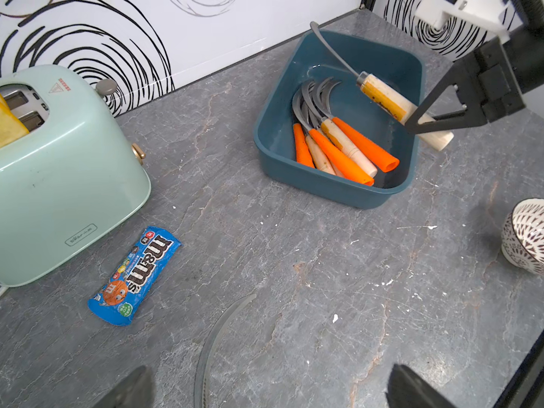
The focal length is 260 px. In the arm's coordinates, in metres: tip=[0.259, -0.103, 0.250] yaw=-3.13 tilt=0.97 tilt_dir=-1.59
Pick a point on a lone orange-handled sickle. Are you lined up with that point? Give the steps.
Lone orange-handled sickle: at (207, 355)
Going straight down, the gripper lands at: (259, 376)
Gap right in the image ≈ -0.065 m
Gap up in the image ≈ 0.022 m
Image right, in the arm's axes = (cos(yaw), sin(yaw)) = (cos(-3.13), sin(-3.13)) = (-1.000, -0.012)
Image up, in the arm's axes = (-sin(yaw), cos(yaw)) = (0.012, -1.000)
Move = gap right * image right + gap up * image up = -0.065 * (-1.000, -0.012) + 0.022 * (0.012, -1.000) = (0.065, -0.021) m
New position = tip + move = (0.259, -0.103) + (0.065, -0.021) = (0.324, -0.124) m
Distance to move = sqrt(0.065^2 + (-0.021)^2) = 0.068 m
Lined up (within 0.02 m)? 0.068 >= 0.02, so no
